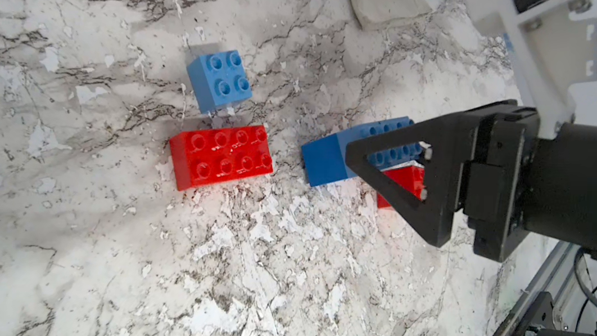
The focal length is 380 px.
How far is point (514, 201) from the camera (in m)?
0.169
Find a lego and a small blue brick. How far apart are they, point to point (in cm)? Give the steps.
Lego: at (217, 156), depth ≈ 23.6 cm
Small blue brick: at (221, 88), depth ≈ 24.5 cm
Difference across the image ≈ 4.1 cm
Depth difference = 24.5 − 23.6 = 0.9 cm
Distance = √(difference across the image² + depth difference²) = √(4.1² + 0.9²) = 4.2 cm
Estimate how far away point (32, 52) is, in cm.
20.3
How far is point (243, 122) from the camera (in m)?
0.278
